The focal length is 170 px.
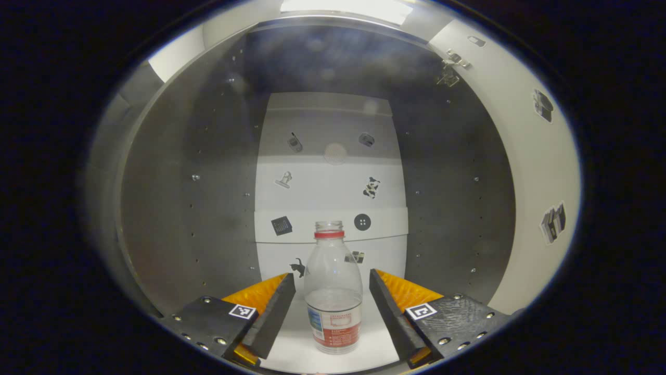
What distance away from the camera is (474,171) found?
0.187 m

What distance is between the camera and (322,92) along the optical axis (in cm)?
43.5

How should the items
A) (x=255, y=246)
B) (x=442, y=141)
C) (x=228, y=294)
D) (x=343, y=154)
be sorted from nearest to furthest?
(x=228, y=294) → (x=442, y=141) → (x=255, y=246) → (x=343, y=154)

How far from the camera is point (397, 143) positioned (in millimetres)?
426

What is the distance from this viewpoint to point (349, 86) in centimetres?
39.6

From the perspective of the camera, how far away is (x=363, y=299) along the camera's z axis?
1.011ft

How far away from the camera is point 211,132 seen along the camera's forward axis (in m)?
0.152

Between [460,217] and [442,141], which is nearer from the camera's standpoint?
[460,217]

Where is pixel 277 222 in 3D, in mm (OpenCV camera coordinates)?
(-119, 82, 341)

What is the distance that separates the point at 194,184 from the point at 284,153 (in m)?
0.265

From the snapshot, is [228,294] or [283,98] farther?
[283,98]

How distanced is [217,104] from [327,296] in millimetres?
280

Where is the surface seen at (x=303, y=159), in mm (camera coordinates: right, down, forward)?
(-68, -78, 379)

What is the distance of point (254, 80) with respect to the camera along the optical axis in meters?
0.254

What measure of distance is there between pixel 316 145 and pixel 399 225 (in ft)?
0.991

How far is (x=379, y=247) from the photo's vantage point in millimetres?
359

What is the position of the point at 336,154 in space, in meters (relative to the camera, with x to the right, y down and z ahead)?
(0.011, -0.094, 0.393)

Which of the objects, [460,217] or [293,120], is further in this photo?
[293,120]

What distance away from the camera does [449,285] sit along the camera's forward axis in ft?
0.658

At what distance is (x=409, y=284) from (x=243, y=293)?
0.136 m

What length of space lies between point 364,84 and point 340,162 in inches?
10.93

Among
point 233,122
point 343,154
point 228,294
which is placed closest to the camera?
point 228,294

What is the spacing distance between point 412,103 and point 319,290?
460 mm
